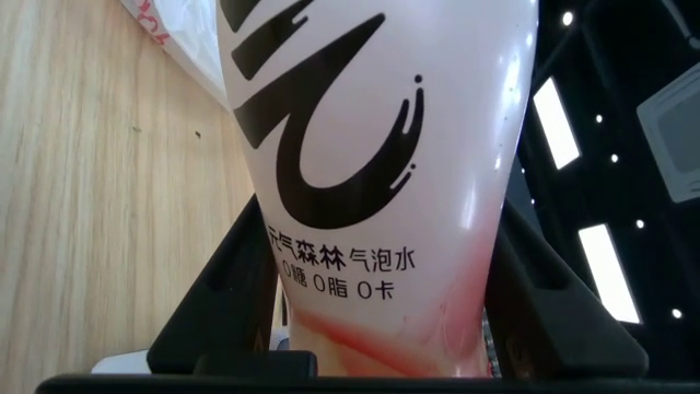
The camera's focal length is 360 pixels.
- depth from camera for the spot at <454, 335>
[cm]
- Around 8cm
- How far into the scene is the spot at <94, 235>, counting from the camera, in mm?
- Around 127mm
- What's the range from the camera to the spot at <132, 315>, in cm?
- Around 14cm
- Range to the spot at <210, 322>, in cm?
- Around 7cm
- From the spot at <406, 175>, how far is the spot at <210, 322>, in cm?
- Around 5cm
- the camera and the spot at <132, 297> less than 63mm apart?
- No
